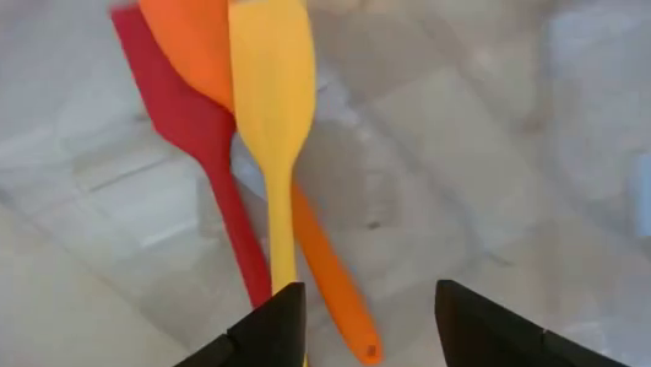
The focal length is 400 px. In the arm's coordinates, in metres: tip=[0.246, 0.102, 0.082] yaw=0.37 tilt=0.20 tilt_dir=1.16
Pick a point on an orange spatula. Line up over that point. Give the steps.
Orange spatula: pixel (327, 282)
Spot straight below the gripper: (327, 229)
Offset right in the picture ≈ -0.001 m
Offset up in the picture ≈ -0.024 m
Picture right, in the arm's axes = (cos(yaw), sin(yaw)) = (cos(0.37), sin(0.37)) = (0.932, 0.362)
Picture up, in the arm's axes = (-sin(yaw), cos(yaw)) = (-0.362, 0.932)
Move = offset right · picture right + offset up · picture up = -0.001 · (0.932, 0.362) + (-0.024) · (-0.362, 0.932) = (0.008, -0.023) m
Goal = tip + move = (0.246, 0.102) + (0.008, -0.023) = (0.254, 0.079) m
Length of the move = √(0.008² + (-0.023)²) = 0.024 m
Lined up before the move (within 0.02 m)? 0.024 ≥ 0.02, so no
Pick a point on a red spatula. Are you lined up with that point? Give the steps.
Red spatula: pixel (199, 135)
Spot straight below the gripper: (327, 229)
Offset right in the picture ≈ -0.056 m
Offset up in the picture ≈ 0.044 m
Picture right, in the arm's axes = (cos(yaw), sin(yaw)) = (cos(0.37), sin(0.37)) = (0.932, 0.362)
Picture up, in the arm's axes = (-sin(yaw), cos(yaw)) = (-0.362, 0.932)
Move = offset right · picture right + offset up · picture up = -0.056 · (0.932, 0.362) + 0.044 · (-0.362, 0.932) = (-0.068, 0.021) m
Goal = tip + move = (0.246, 0.102) + (-0.068, 0.021) = (0.178, 0.123) m
Length of the move = √((-0.068)² + 0.021²) = 0.071 m
Lined up (within 0.02 m)? 0.071 ≥ 0.02, so no
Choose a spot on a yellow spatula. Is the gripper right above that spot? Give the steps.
Yellow spatula: pixel (270, 117)
Spot straight below the gripper: (327, 229)
Offset right in the picture ≈ -0.024 m
Offset up in the picture ≈ 0.050 m
Picture right, in the arm's axes = (cos(yaw), sin(yaw)) = (cos(0.37), sin(0.37)) = (0.932, 0.362)
Picture up, in the arm's axes = (-sin(yaw), cos(yaw)) = (-0.362, 0.932)
Move = offset right · picture right + offset up · picture up = -0.024 · (0.932, 0.362) + 0.050 · (-0.362, 0.932) = (-0.040, 0.038) m
Goal = tip + move = (0.246, 0.102) + (-0.040, 0.038) = (0.206, 0.140) m
Length of the move = √((-0.040)² + 0.038²) = 0.055 m
Lined up (within 0.02 m)? 0.055 ≥ 0.02, so no
